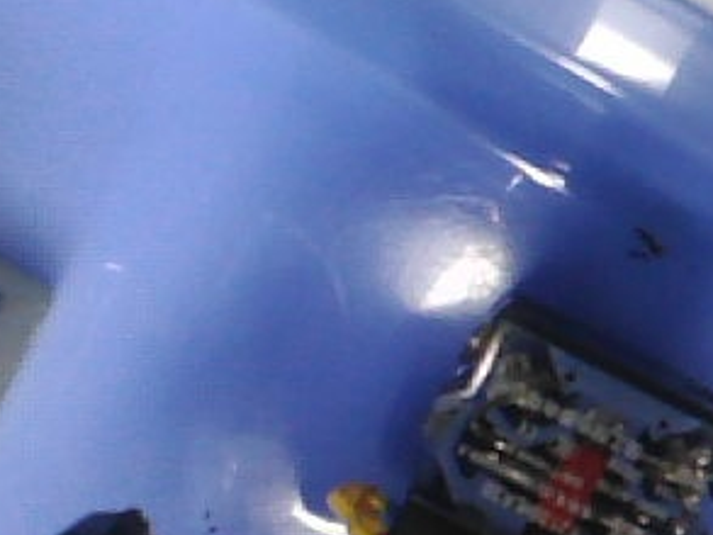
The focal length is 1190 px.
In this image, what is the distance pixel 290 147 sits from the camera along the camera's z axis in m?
0.167

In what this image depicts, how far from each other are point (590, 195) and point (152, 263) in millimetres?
62

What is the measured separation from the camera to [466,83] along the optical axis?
0.498 ft

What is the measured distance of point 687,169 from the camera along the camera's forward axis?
0.136 m

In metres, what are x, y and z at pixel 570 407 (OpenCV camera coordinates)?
(0.024, 0.016, 0.135)

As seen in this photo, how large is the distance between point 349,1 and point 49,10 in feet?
0.151

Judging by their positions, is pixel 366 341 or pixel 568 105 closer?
pixel 568 105

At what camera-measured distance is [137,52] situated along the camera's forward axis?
0.170 meters

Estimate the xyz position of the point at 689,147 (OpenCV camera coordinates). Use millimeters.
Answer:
(38, -14, 132)

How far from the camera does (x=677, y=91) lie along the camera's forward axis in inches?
5.12

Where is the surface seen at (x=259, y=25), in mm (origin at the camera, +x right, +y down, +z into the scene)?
(-13, -33, 166)

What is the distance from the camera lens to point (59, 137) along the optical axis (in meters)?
0.173

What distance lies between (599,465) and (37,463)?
0.086m

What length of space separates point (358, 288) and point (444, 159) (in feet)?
0.070

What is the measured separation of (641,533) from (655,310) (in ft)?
0.118

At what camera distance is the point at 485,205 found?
16.2cm

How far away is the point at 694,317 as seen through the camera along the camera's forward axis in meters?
0.158

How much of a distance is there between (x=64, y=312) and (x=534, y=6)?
82 millimetres

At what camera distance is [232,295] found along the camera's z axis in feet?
0.559

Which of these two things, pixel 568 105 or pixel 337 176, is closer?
pixel 568 105
